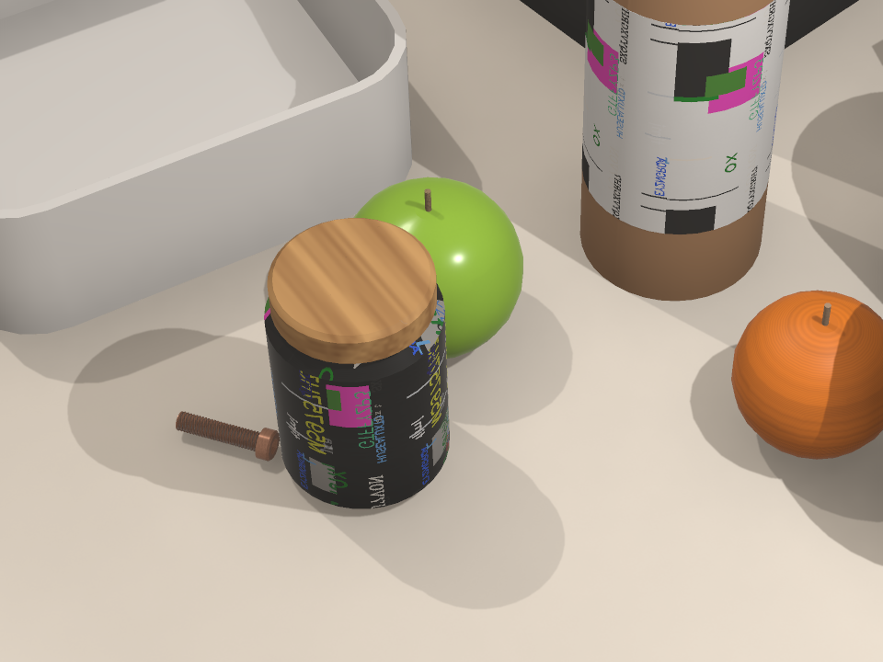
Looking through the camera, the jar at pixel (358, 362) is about 802 mm away.
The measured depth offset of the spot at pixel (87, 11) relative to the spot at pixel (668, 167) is 180 mm.
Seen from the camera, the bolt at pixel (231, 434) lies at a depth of 884 mm.
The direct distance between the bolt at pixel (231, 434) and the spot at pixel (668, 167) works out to 198 mm.
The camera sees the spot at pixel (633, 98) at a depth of 858 mm.
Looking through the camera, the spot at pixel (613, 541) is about 858 mm away.
